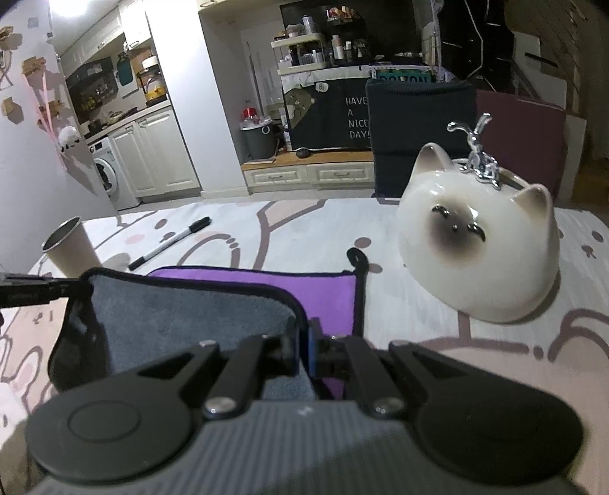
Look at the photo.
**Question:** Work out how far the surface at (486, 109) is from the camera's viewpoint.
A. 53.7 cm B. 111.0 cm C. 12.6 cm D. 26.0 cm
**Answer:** B

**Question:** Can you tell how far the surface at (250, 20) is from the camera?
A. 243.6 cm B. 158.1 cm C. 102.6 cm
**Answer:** B

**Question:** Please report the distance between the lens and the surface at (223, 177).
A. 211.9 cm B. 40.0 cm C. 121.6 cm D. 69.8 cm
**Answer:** A

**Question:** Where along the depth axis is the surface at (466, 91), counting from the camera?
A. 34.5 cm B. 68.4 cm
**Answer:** B

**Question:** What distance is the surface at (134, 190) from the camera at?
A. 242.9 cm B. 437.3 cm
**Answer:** A

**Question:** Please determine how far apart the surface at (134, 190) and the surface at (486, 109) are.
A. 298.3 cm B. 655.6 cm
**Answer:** A

